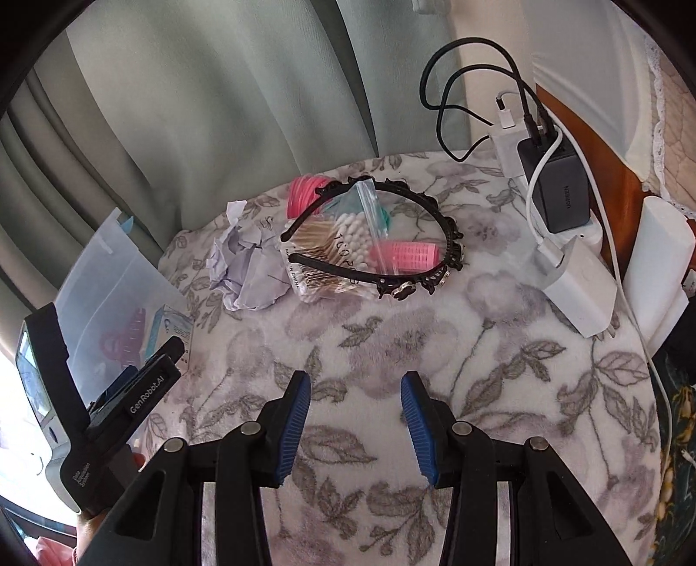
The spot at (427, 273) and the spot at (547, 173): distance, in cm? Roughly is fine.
About 11 cm.

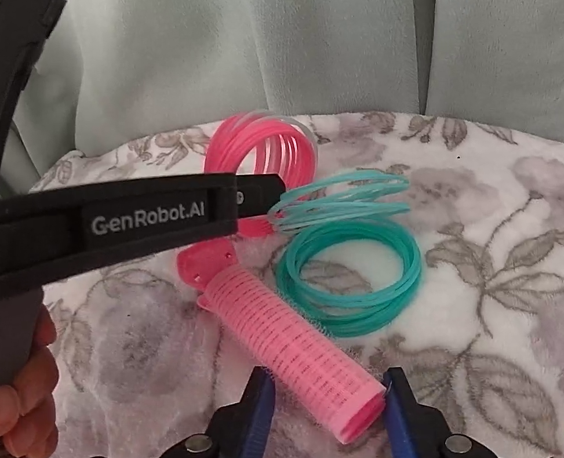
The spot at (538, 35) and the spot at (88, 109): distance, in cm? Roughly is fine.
About 39 cm.

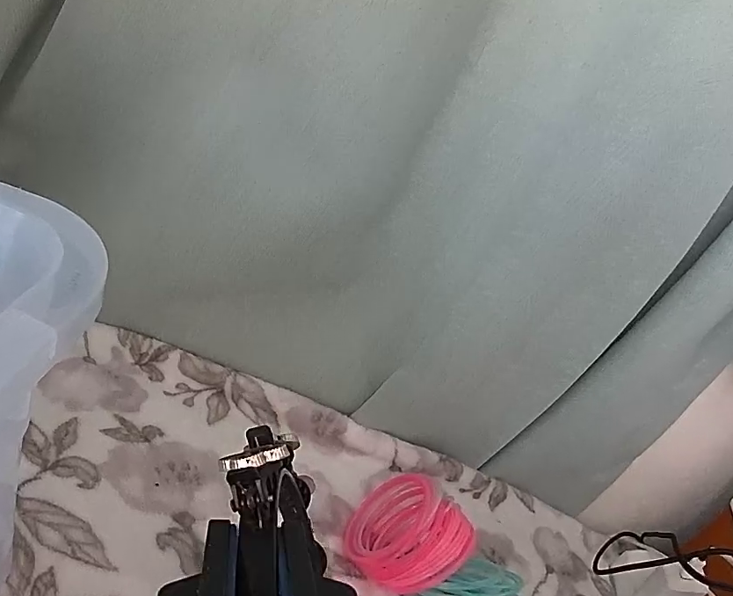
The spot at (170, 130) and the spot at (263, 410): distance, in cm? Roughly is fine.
About 19 cm.

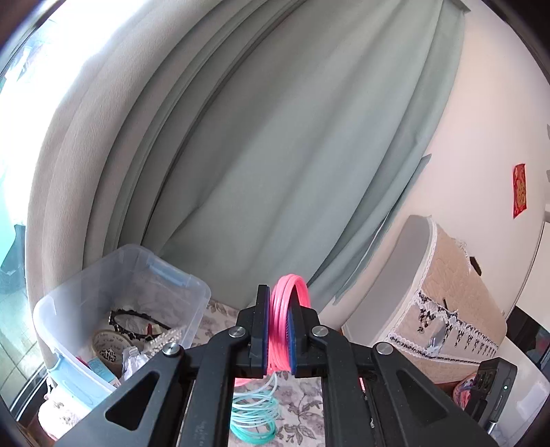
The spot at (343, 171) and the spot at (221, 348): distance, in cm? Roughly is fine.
About 57 cm.

